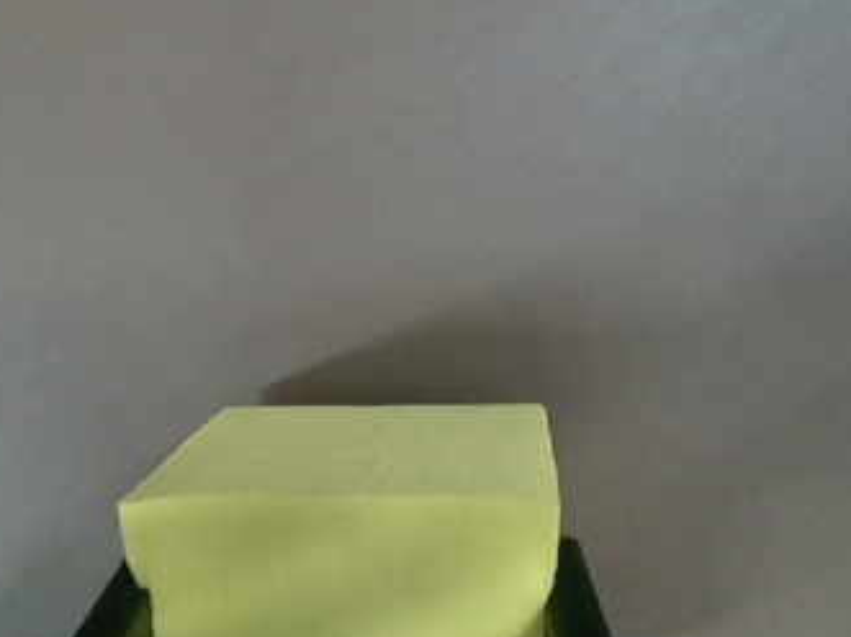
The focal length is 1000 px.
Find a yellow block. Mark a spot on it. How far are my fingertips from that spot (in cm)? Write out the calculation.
Where the fingertips would meet: at (354, 584), depth ≈ 16.4 cm
Yellow block: at (348, 563), depth ≈ 12.9 cm
Forward = object depth − fingertip depth = 12.9 − 16.4 = -3.5 cm
Right of the fingertips ≈ 0.1 cm
Down from the fingertips ≈ -1.6 cm
Distance = √(forward² + right² + down²) = √((-3.5)² + 0.1² + (-1.6)²) = 3.8 cm
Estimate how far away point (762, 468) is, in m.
0.197
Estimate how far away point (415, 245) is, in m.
0.200
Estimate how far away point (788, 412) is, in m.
0.197
